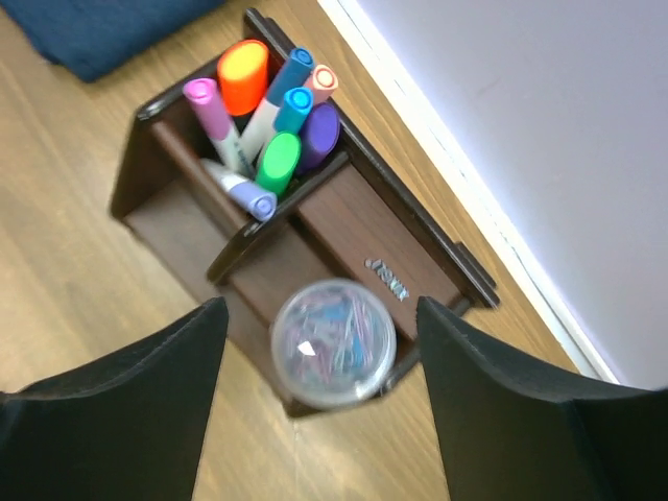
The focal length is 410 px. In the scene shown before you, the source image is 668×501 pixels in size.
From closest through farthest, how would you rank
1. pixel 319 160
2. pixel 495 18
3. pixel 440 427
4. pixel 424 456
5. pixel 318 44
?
pixel 440 427, pixel 319 160, pixel 495 18, pixel 424 456, pixel 318 44

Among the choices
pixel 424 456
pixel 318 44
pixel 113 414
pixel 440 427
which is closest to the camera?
pixel 113 414

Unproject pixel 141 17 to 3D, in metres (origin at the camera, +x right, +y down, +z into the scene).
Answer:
(-0.146, -0.176, 0.302)

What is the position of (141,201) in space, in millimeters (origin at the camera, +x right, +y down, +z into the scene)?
(-128, -33, 268)

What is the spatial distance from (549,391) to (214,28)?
1.265ft

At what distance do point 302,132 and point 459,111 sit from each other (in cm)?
23.1

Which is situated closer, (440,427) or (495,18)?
(440,427)

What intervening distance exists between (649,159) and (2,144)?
45.3cm

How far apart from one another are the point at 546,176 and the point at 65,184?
380 mm

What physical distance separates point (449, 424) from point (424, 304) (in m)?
0.041

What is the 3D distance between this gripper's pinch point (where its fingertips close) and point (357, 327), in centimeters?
5.5

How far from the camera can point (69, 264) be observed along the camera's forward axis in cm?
29.5

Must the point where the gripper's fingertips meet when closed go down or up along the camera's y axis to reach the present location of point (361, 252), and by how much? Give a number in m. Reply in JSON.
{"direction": "up", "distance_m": 0.020}

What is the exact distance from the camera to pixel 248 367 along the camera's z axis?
1.032 ft

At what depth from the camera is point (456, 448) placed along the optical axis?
9.9 cm

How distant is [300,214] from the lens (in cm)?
21.2

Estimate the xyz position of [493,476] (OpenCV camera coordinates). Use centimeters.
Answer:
(2.9, 4.2, 7.6)

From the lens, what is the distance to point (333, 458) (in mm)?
319

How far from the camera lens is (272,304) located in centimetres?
24.1

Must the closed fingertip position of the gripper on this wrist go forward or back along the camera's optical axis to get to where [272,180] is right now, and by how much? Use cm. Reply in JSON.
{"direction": "forward", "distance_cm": 3.7}

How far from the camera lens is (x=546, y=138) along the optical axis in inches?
12.55

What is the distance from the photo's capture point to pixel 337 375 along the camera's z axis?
196mm

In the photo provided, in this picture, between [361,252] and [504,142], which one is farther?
[504,142]

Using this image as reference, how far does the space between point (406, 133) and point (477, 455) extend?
1.102 feet

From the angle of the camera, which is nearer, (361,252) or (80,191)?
(361,252)

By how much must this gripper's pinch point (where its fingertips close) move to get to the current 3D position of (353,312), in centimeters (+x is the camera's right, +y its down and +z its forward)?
(1.4, 0.9, 5.1)

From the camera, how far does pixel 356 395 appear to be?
0.638 feet
